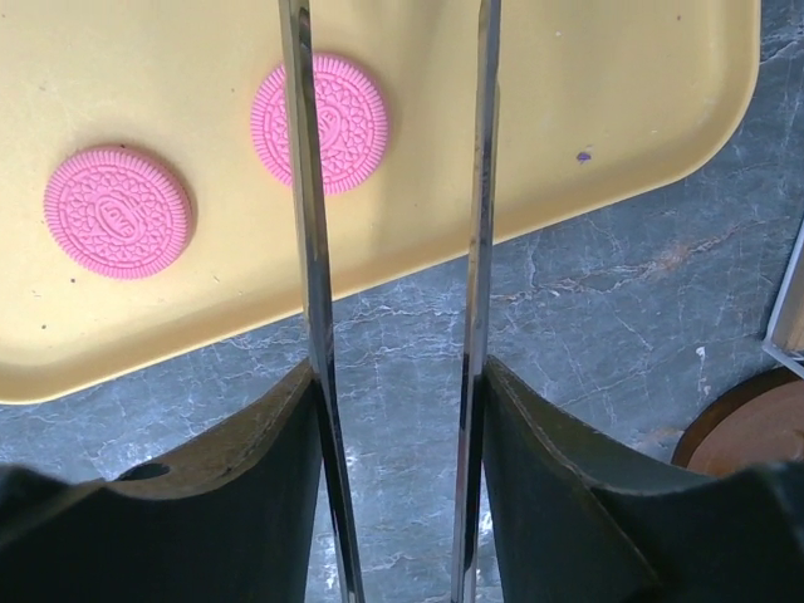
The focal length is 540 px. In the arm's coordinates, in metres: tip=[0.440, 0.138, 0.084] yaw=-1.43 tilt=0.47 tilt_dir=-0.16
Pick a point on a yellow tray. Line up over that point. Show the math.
Yellow tray: at (24, 81)
Spot straight below the gripper: (379, 290)
Offset right in the image ≈ -0.104 m
Offset up in the image ≈ 0.072 m
Image right, in the arm's axes = (cos(yaw), sin(yaw)) = (cos(-1.43), sin(-1.43)) = (0.140, -0.990)
Image up, in the arm's axes = (-sin(yaw), cos(yaw)) = (0.990, 0.140)
Move = offset right · image right + offset up · image up = -0.104 · (0.140, -0.990) + 0.072 · (0.990, 0.140) = (0.057, 0.113) m
New position = tip + move = (0.440, 0.138) + (0.057, 0.113) = (0.497, 0.251) m
Length of the move = √(0.057² + 0.113²) = 0.127 m
Lined up before moving (within 0.02 m)? 0.127 ≥ 0.02, so no
